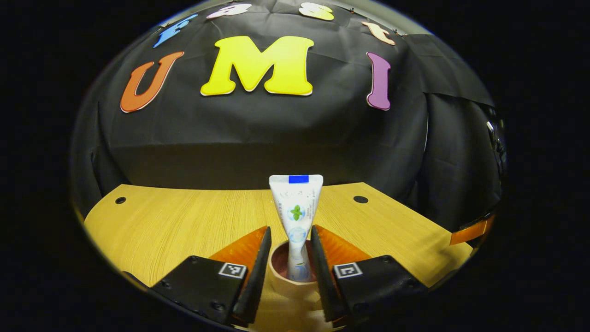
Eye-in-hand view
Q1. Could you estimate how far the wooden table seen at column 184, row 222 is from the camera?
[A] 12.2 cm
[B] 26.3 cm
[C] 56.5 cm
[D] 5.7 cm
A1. [B]

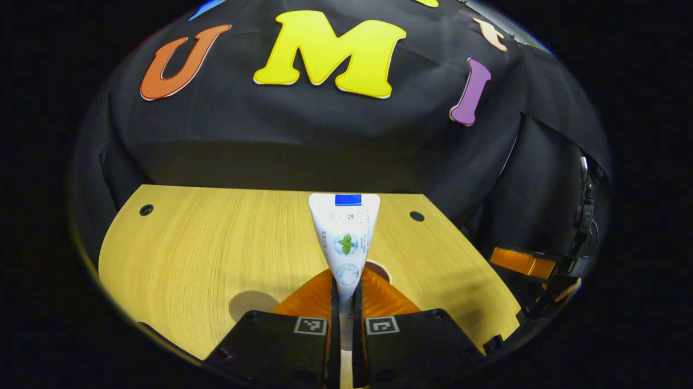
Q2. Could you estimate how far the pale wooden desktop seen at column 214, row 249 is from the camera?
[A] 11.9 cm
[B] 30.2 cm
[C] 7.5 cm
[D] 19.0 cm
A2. [B]

